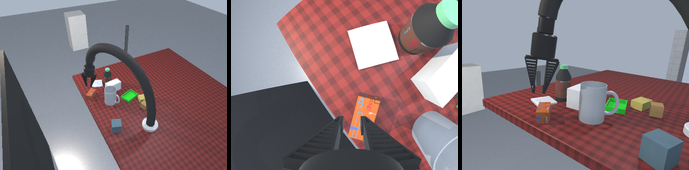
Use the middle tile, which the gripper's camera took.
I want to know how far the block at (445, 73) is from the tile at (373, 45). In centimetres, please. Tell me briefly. The real-world distance between the block at (445, 73) and the tile at (373, 45) is approximately 12.7 cm.
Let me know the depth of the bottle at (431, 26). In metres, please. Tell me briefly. In camera coordinates, the bottle at (431, 26) has a depth of 0.102 m.
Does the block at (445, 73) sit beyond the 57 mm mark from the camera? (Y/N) Y
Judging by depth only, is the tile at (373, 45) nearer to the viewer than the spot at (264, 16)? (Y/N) Y
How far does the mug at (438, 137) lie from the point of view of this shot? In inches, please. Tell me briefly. The distance from the camera to the mug at (438, 137) is 5.3 in.
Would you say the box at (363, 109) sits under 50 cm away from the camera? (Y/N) Y
